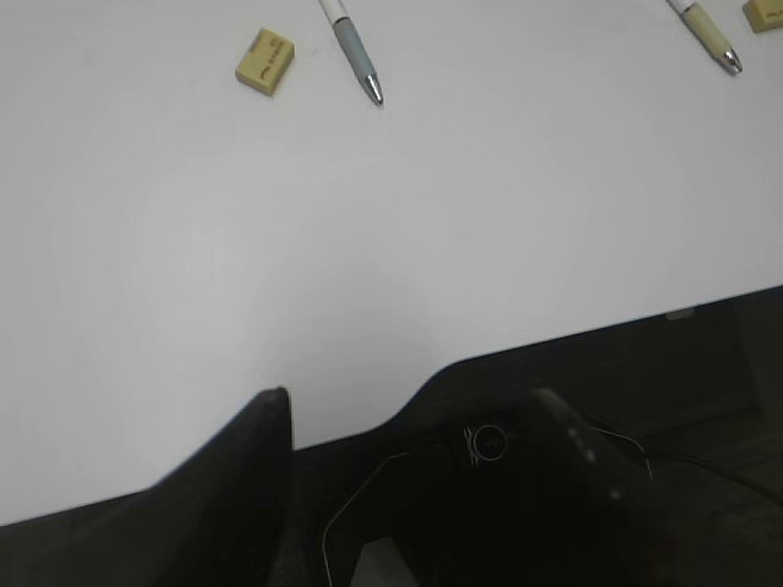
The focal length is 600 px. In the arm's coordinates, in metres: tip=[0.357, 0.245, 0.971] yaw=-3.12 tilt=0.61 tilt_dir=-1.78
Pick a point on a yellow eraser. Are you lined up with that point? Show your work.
Yellow eraser: at (267, 58)
Where the gripper would land if lowered straight down: (334, 421)
Error right in the picture ≈ -0.046 m
Error up in the picture ≈ 0.199 m
Picture right, in the arm's axes = (cos(yaw), sin(yaw)) = (cos(-3.12), sin(-3.12)) = (-1.000, -0.022)
Picture up, in the arm's axes = (-sin(yaw), cos(yaw)) = (0.022, -1.000)
Move = error right · picture right + error up · picture up = -0.046 · (-1.000, -0.022) + 0.199 · (0.022, -1.000) = (0.050, -0.198) m
New position = tip + move = (0.357, 0.245) + (0.050, -0.198) = (0.407, 0.047) m
Distance to move = √(0.050² + (-0.198)²) = 0.204 m
Lined up (within 0.02 m)? 0.204 ≥ 0.02, so no
